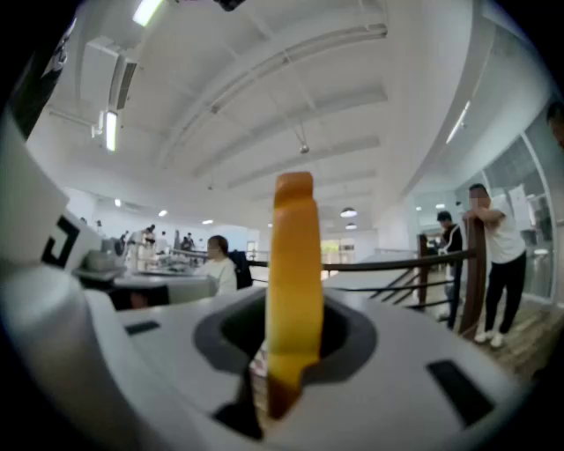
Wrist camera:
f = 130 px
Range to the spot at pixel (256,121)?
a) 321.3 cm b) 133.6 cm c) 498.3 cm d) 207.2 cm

d)

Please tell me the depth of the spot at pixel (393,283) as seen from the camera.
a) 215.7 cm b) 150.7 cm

b)

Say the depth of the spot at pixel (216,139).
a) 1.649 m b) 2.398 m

b)

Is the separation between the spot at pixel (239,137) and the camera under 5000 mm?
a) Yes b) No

a)

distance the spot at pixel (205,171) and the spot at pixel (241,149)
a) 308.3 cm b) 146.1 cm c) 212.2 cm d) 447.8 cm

b)

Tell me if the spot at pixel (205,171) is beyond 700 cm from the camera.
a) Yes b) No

b)

